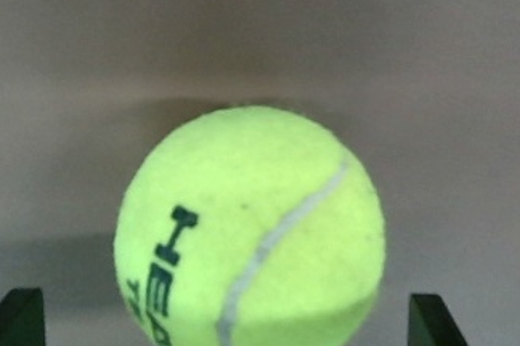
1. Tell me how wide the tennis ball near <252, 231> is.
Around 6.0 centimeters
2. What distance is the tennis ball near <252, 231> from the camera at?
Around 12.6 centimeters
